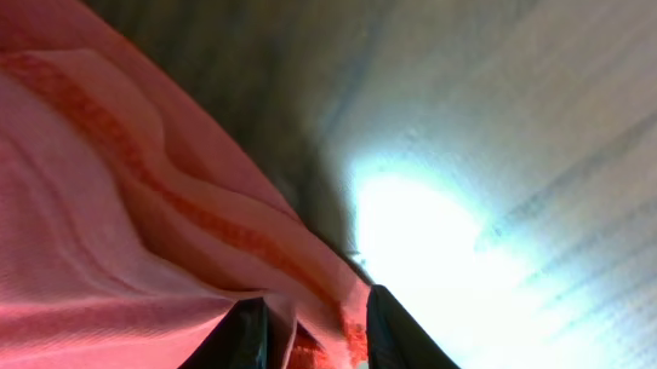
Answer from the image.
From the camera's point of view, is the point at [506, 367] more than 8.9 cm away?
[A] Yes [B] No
A
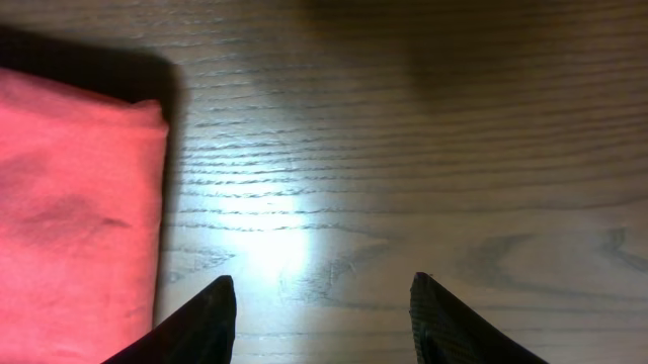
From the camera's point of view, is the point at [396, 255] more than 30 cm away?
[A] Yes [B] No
B
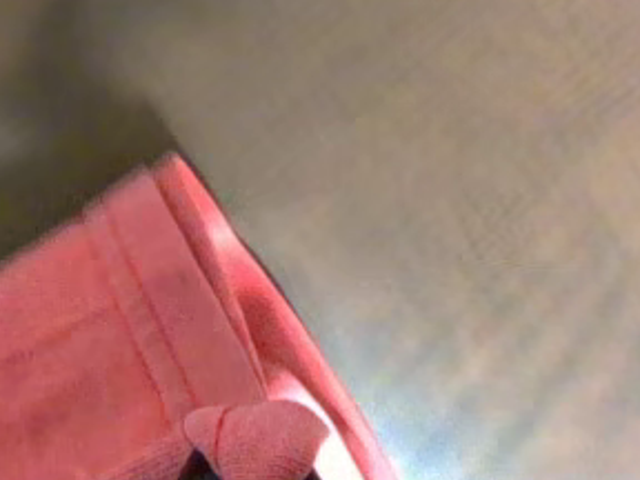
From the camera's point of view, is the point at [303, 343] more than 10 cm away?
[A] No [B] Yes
B
